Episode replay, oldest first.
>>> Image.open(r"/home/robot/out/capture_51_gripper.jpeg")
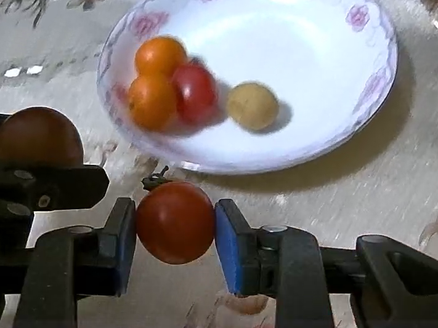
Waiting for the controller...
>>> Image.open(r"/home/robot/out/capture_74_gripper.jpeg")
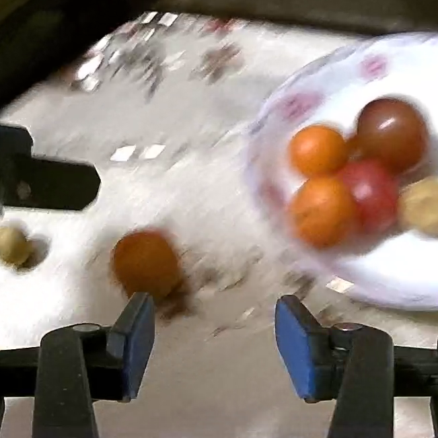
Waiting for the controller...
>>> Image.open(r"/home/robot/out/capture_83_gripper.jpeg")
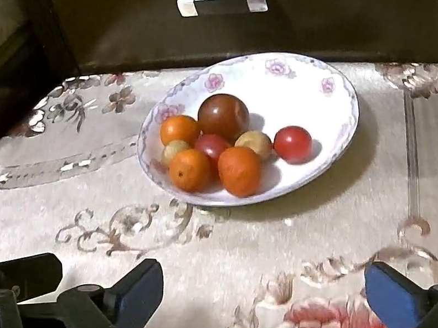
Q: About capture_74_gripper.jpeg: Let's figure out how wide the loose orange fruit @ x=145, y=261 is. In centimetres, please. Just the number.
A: 3.3
